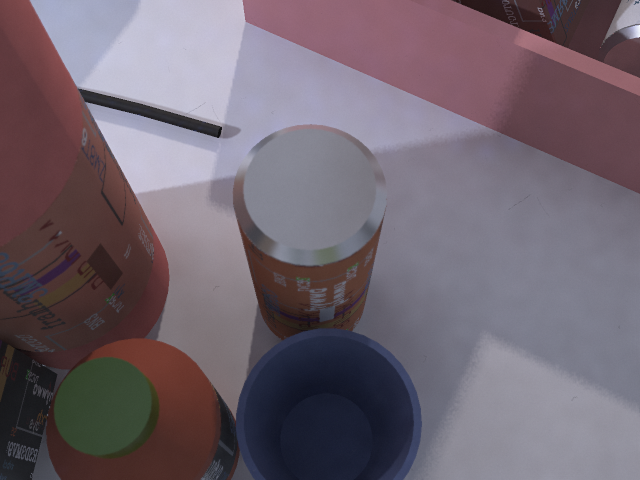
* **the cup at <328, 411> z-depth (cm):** 36
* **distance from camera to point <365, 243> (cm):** 26
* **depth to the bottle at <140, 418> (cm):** 24
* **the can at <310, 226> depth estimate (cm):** 26
